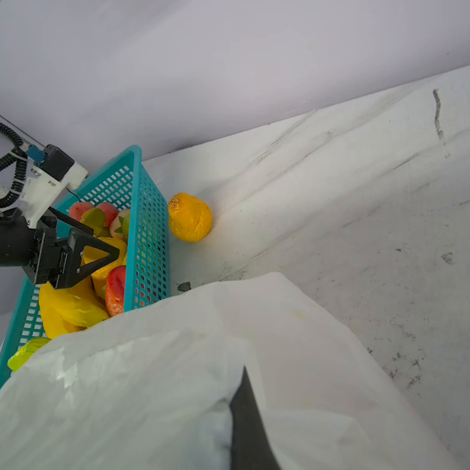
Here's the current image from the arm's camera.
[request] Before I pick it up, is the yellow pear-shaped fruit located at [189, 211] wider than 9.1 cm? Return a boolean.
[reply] False
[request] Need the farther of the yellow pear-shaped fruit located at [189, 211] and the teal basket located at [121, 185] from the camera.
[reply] The teal basket
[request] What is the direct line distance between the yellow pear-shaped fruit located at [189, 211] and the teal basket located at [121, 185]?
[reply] 0.188 m
